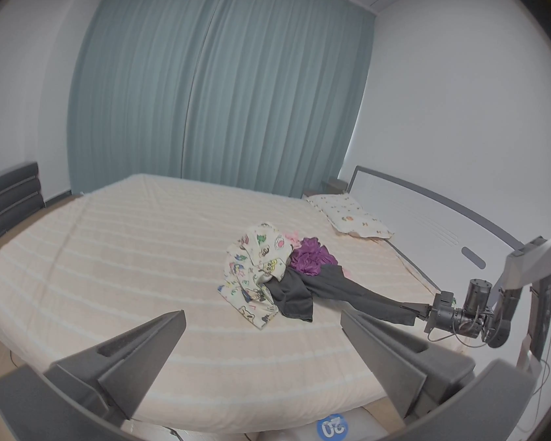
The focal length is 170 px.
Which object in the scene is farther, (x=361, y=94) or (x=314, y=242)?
(x=361, y=94)

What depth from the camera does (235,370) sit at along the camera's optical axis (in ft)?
0.83

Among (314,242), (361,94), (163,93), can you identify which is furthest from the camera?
(361,94)

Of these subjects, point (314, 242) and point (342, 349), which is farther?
point (314, 242)

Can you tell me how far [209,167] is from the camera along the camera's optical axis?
1.62m

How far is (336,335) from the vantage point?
1.258 feet

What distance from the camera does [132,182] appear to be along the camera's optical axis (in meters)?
0.99

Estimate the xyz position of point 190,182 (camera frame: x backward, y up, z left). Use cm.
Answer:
(-130.3, 32.9, 70.5)

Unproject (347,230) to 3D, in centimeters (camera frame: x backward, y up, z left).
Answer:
(-100.7, -5.5, -44.7)

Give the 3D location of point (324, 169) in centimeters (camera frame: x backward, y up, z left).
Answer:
(-189.0, 58.3, -55.9)

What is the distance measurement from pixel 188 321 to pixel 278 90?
1.86 m

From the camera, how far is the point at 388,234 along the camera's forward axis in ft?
3.48

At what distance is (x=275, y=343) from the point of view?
33.1 cm

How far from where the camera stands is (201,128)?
56.48 inches

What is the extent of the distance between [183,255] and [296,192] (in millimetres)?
1602

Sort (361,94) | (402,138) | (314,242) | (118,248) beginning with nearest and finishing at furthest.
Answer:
(118,248)
(314,242)
(402,138)
(361,94)

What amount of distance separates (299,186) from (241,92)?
1142 millimetres

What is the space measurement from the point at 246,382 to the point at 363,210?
1332 millimetres

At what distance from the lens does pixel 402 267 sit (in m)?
0.83

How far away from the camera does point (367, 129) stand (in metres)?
1.45

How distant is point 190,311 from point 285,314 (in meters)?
0.24

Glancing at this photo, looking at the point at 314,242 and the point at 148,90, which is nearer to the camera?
the point at 314,242

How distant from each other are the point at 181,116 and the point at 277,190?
1249 mm
